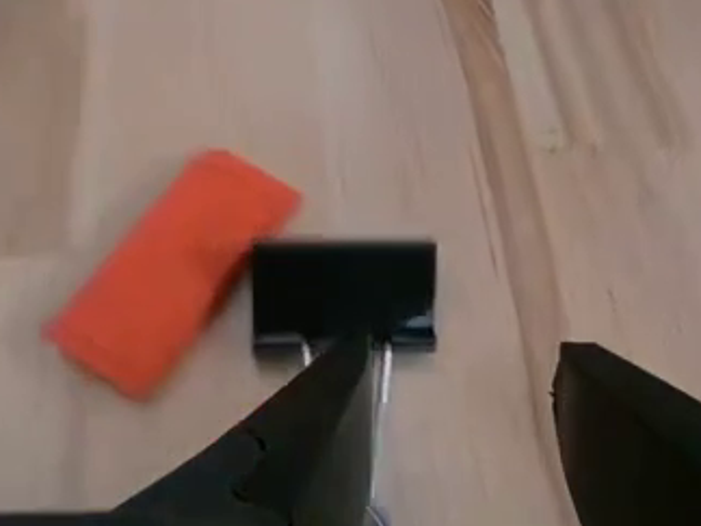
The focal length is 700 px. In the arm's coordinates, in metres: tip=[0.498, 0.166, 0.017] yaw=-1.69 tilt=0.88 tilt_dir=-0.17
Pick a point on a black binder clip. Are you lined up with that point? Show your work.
Black binder clip: pixel (345, 291)
Going straight down, the gripper lands at: (460, 391)
Error right in the image ≈ -0.021 m
Error up in the image ≈ 0.014 m
Image right, in the arm's axes = (cos(yaw), sin(yaw)) = (cos(-1.69), sin(-1.69)) = (-0.119, -0.993)
Image up, in the arm's axes = (-sin(yaw), cos(yaw)) = (0.993, -0.119)
Move = error right × image right + error up × image up = -0.021 × (-0.119, -0.993) + 0.014 × (0.993, -0.119) = (0.016, 0.019) m
Target = tip + move = (0.498, 0.166) + (0.016, 0.019) = (0.514, 0.185) m
Length of the move = √(0.016² + 0.019²) = 0.025 m
Lined up (within 0.02 m)? 0.025 ≥ 0.02, so no
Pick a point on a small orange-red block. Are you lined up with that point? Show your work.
Small orange-red block: pixel (172, 301)
Going straight down, the gripper lands at: (460, 391)
Error right in the image ≈ -0.050 m
Error up in the image ≈ 0.012 m
Image right, in the arm's axes = (cos(yaw), sin(yaw)) = (cos(-1.69), sin(-1.69)) = (-0.119, -0.993)
Image up, in the arm's axes = (-sin(yaw), cos(yaw)) = (0.993, -0.119)
Move = error right × image right + error up × image up = -0.050 × (-0.119, -0.993) + 0.012 × (0.993, -0.119) = (0.018, 0.048) m
Target = tip + move = (0.498, 0.166) + (0.018, 0.048) = (0.516, 0.214) m
Length of the move = √(0.018² + 0.048²) = 0.051 m
Lined up (within 0.02 m)? 0.051 ≥ 0.02, so no
